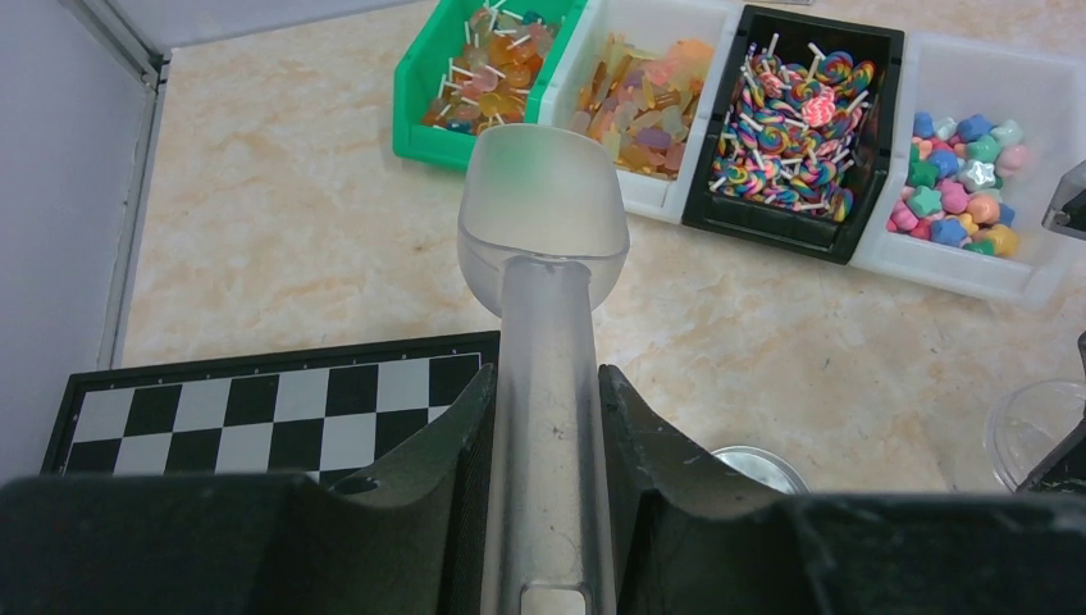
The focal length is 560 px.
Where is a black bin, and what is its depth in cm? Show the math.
Location: (797, 231)
Edge pixels: (714, 108), (890, 152)
Span in the image = √((890 − 714)² + (152 − 108)²) = 181 px
Physical span ≈ 12.0 cm
Distance = focal length × physical span ÷ span in the image = 560 × 12.0 ÷ 181 = 37.1 cm
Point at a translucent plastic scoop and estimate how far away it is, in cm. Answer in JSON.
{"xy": [544, 236], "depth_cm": 16.9}
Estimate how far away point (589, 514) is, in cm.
10.9
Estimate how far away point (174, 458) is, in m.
0.367
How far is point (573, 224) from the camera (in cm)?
17.4
